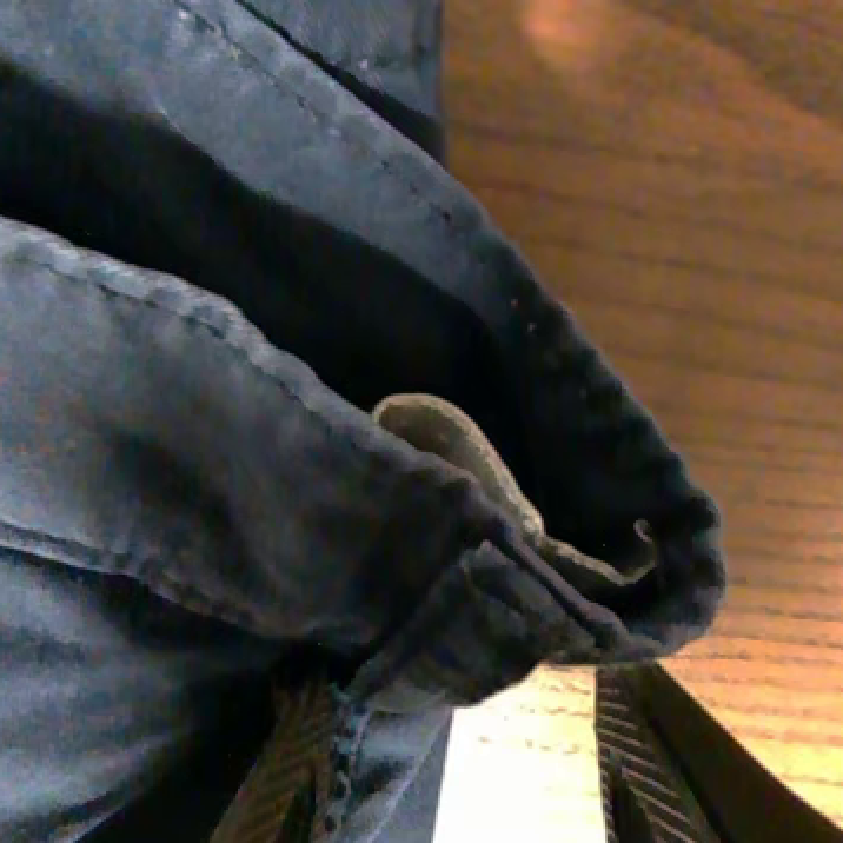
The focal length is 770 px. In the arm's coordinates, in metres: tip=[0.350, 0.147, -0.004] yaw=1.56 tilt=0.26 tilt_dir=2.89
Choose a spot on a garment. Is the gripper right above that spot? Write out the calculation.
Garment: at (104, 246)
Going straight down, the gripper lands at: (455, 701)
Error right in the image ≈ -0.041 m
Error up in the image ≈ 0.055 m
Image right, in the arm's axes = (cos(yaw), sin(yaw)) = (cos(1.56), sin(1.56)) = (0.011, 1.000)
Image up, in the arm's axes = (-sin(yaw), cos(yaw)) = (-1.000, 0.011)
Move = error right × image right + error up × image up = -0.041 × (0.011, 1.000) + 0.055 × (-1.000, 0.011) = (-0.055, -0.040) m
Goal = tip + move = (0.350, 0.147) + (-0.055, -0.040) = (0.295, 0.107) m
Distance to move = √((-0.055)² + (-0.040)²) = 0.068 m
Lined up (within 0.02 m)? 0.068 ≥ 0.02, so no
